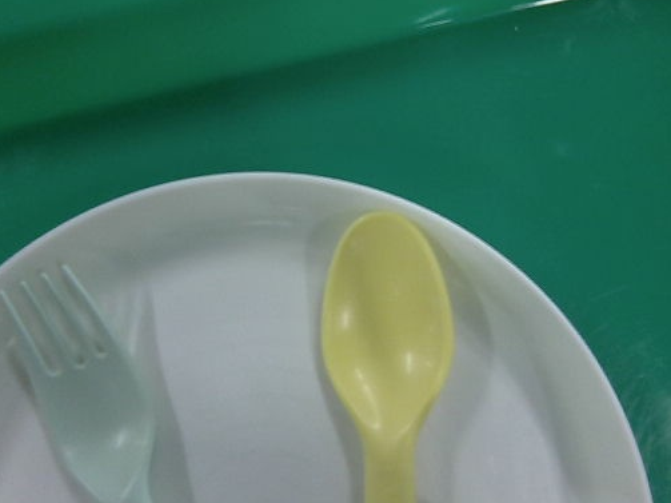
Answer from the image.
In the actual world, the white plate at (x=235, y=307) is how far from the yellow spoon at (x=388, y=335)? The 3D distance between the white plate at (x=235, y=307) and the yellow spoon at (x=388, y=335) comes to 4.2 cm.
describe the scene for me A white plate sits on a glossy green surface that looks like a tray. A yellow spoon and a pale grey-green fork are lying on the plate, both cut off by the image edges.
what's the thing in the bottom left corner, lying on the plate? It's a pale grey-green fork.
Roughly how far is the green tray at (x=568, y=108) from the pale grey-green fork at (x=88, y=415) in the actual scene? The 3D distance between the green tray at (x=568, y=108) and the pale grey-green fork at (x=88, y=415) comes to 15.3 cm.
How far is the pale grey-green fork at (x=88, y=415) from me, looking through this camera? Relative to the camera, the pale grey-green fork at (x=88, y=415) sits at a depth of 17.4 cm.
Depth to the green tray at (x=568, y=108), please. The green tray at (x=568, y=108) appears at a camera distance of 18.1 cm.
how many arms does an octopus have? eight arms
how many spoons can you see just one
